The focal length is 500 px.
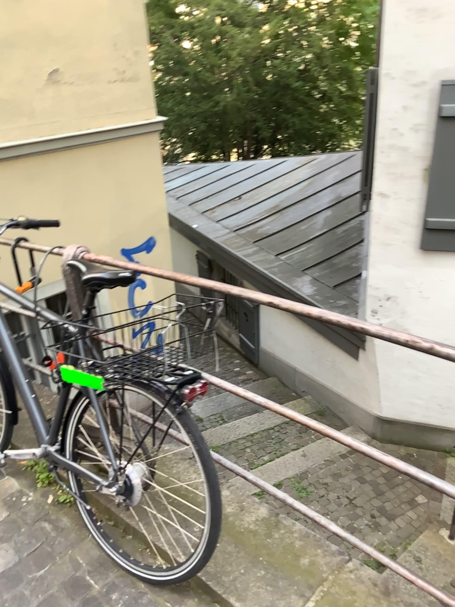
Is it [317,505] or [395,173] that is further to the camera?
[317,505]

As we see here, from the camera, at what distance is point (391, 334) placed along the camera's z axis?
1.07 metres

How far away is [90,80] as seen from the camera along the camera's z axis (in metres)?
4.14

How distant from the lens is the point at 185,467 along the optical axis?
2.11 metres

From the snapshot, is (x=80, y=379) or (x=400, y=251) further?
(x=400, y=251)

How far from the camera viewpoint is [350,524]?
383cm

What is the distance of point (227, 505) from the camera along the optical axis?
1.91 meters

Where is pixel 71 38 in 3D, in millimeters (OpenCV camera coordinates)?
(-1237, -2074, 3951)

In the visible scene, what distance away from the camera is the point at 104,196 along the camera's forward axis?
4559 millimetres

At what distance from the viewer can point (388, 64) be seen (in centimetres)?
345

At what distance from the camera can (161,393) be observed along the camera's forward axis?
1530 millimetres

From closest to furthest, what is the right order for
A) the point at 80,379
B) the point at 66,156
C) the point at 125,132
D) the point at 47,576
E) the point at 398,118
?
1. the point at 80,379
2. the point at 47,576
3. the point at 398,118
4. the point at 66,156
5. the point at 125,132

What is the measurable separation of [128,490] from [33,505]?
626 mm

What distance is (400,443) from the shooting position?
15.4ft

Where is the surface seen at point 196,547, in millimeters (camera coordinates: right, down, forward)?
(-107, 827, 1690)

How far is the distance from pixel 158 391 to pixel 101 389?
17cm

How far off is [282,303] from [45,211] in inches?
135

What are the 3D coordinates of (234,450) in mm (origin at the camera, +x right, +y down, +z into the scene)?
(58, 1387, 4684)

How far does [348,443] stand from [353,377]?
3822mm

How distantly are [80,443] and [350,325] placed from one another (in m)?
1.48

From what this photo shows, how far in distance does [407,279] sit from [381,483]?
1754 mm

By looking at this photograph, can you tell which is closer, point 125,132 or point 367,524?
point 367,524

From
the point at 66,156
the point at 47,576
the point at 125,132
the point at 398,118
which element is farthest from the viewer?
the point at 125,132
